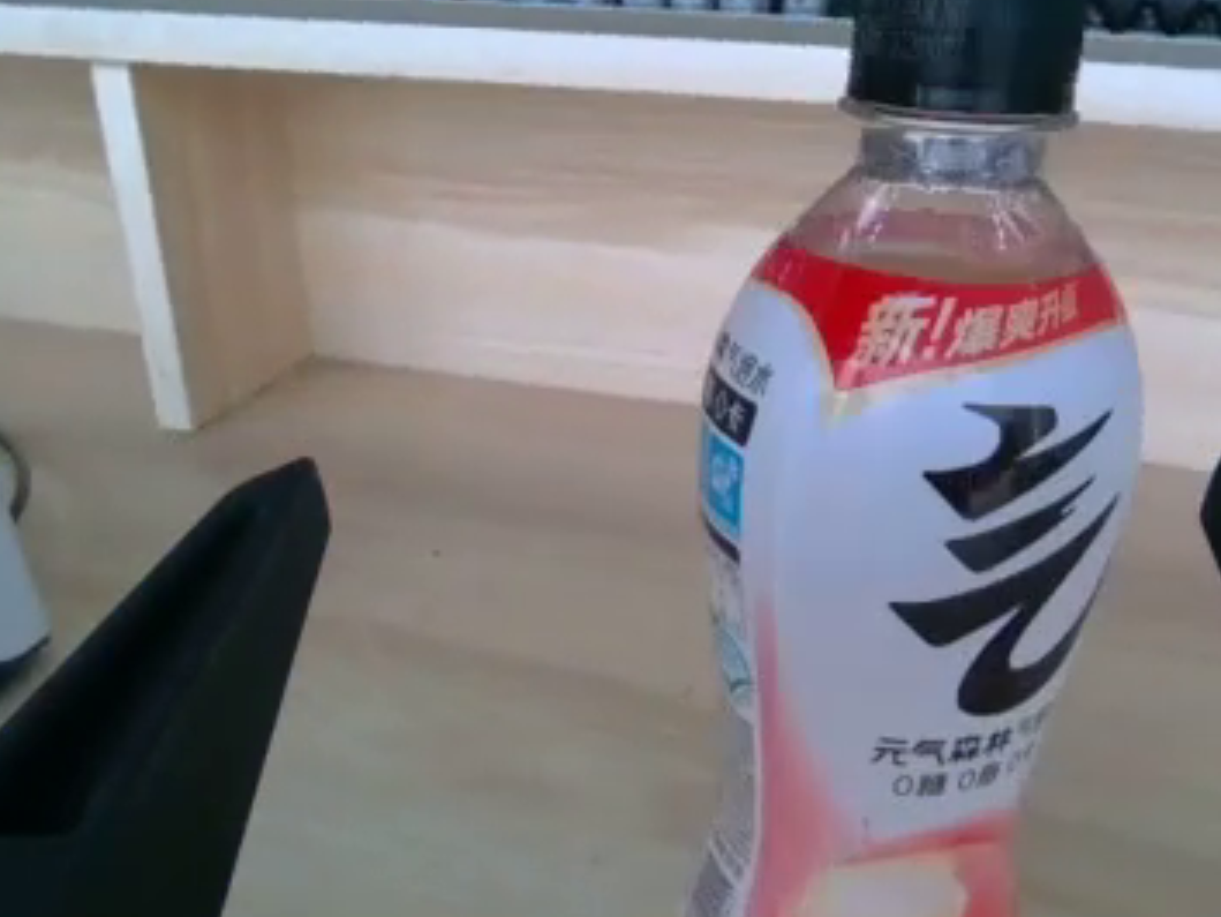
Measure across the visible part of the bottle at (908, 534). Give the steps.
Physical size ≈ 5.8 cm
Opposite edges: (709, 527), (1116, 543)
Apparent size = √((1116 − 709)² + (543 − 527)²) = 407 px
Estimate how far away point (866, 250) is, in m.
0.145
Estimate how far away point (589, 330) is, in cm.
49.9
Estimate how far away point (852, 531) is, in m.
0.146
